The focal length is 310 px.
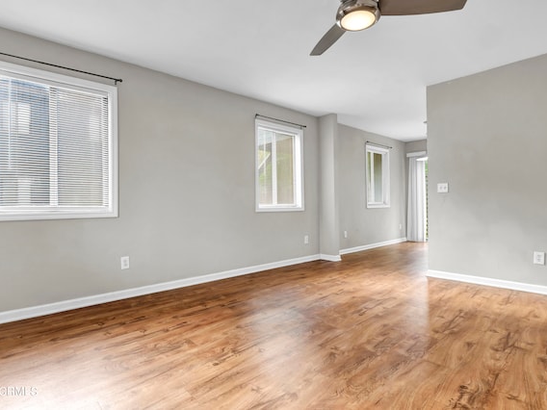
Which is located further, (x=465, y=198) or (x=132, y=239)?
(x=465, y=198)

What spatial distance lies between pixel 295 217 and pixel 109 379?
3.77 metres

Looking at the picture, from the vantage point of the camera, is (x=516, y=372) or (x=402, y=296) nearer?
(x=516, y=372)

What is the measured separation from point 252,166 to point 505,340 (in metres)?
3.31

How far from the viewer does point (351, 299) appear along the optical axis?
10.5 ft

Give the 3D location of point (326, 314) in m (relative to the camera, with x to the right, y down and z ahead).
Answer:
(0.47, 0.97, 2.76)

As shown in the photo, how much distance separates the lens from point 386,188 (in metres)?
7.41

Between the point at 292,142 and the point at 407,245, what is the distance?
3.79 m

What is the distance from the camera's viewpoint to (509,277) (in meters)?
3.61

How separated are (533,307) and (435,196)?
5.26 ft

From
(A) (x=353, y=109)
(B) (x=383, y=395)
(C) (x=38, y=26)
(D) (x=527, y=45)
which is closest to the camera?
(B) (x=383, y=395)

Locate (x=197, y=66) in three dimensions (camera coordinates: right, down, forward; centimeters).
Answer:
(-85, -154, 342)

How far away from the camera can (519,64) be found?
3524mm

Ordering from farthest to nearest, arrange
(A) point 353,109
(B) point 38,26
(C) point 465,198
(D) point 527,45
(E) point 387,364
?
1. (A) point 353,109
2. (C) point 465,198
3. (D) point 527,45
4. (B) point 38,26
5. (E) point 387,364

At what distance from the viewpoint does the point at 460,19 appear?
264 cm

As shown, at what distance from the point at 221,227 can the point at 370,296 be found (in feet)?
6.55

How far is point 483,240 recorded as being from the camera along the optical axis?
3773 millimetres

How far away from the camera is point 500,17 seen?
263 cm

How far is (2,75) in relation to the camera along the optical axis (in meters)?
2.56

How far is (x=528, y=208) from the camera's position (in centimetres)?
347

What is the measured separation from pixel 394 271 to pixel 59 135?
440cm

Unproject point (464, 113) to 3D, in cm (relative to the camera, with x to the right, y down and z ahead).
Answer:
(234, -113, 391)

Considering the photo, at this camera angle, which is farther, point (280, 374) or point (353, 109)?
point (353, 109)
